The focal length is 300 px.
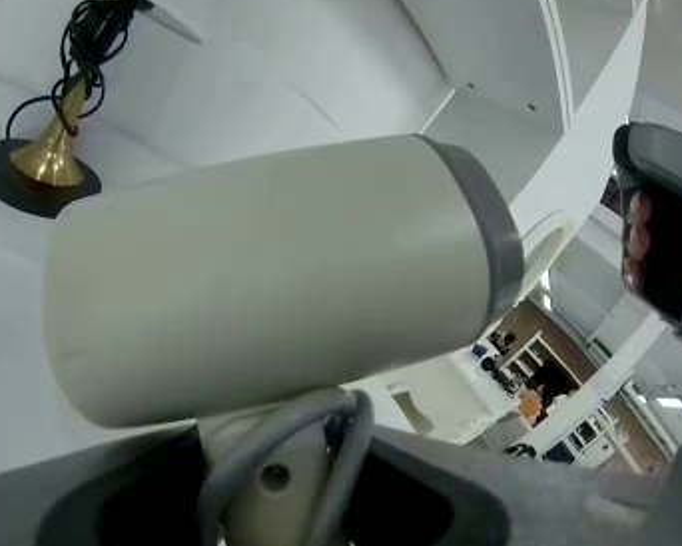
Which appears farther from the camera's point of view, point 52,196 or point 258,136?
point 258,136

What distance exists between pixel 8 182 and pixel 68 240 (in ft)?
0.834

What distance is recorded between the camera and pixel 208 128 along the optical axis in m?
0.379

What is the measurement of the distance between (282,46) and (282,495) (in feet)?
1.608

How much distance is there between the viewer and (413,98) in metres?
0.543

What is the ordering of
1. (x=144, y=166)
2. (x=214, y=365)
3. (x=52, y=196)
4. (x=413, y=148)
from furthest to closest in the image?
(x=144, y=166), (x=52, y=196), (x=413, y=148), (x=214, y=365)

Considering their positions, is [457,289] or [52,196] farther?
[52,196]

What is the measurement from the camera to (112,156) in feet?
1.004

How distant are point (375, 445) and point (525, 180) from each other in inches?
20.05

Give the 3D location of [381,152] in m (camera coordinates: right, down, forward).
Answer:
(0.012, -0.032, 0.079)

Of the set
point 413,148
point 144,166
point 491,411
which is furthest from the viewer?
point 491,411

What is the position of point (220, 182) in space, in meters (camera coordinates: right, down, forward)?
(-0.029, -0.023, 0.067)

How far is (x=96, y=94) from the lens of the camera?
26.2 centimetres

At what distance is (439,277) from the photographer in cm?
7.4

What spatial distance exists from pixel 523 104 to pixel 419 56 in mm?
196

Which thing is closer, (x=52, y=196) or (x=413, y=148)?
(x=413, y=148)

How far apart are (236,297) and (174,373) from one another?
23mm

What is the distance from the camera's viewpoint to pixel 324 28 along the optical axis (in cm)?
38.1

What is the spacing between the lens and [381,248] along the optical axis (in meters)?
0.070

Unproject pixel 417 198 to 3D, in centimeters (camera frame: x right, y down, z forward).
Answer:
(1.9, -1.8, 7.4)

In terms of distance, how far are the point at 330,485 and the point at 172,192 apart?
83 millimetres

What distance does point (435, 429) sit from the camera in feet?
3.463

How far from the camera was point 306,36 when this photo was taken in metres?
0.376
